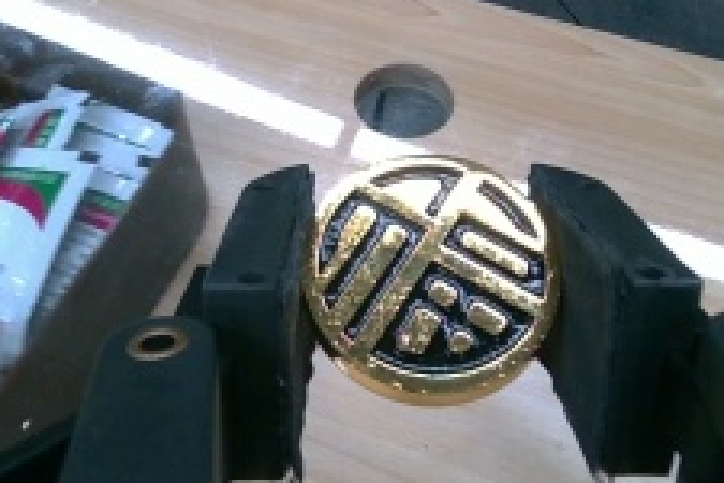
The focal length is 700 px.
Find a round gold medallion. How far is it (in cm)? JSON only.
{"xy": [432, 275], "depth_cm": 8.8}
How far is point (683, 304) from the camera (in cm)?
7.1
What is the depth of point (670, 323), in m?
0.072
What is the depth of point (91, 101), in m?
0.286
